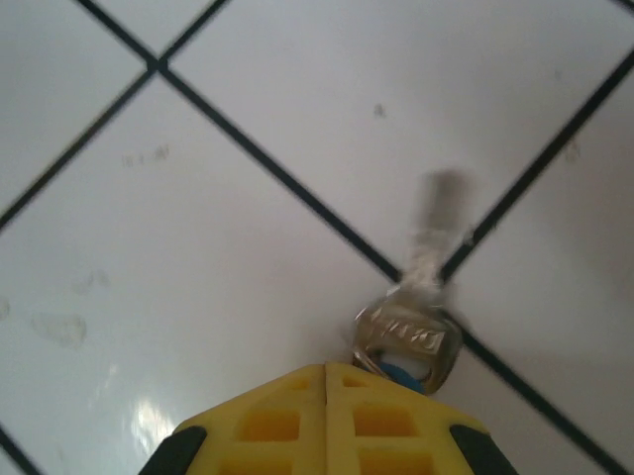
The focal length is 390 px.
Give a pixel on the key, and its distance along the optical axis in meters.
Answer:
[406, 341], 0.097 meters

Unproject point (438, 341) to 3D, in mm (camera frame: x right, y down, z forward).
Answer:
(30, 25, 96)

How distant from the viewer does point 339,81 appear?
11.0 centimetres

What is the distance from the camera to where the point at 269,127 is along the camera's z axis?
10.9 centimetres

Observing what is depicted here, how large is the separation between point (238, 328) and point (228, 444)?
0.044 m

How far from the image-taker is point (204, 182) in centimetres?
10.8

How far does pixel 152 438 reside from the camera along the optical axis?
9.9 cm

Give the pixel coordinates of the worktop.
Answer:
(199, 198)

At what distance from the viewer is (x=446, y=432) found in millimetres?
61

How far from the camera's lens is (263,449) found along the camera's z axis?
0.058m

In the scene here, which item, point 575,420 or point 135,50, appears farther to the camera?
point 135,50

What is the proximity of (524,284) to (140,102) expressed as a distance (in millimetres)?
117

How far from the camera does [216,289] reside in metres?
0.104

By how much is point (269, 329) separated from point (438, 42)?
0.302 ft

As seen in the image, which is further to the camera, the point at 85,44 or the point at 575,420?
the point at 85,44

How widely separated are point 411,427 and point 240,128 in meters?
0.085

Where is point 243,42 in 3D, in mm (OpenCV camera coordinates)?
(-21, -58, 113)

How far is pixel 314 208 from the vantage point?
0.105 meters
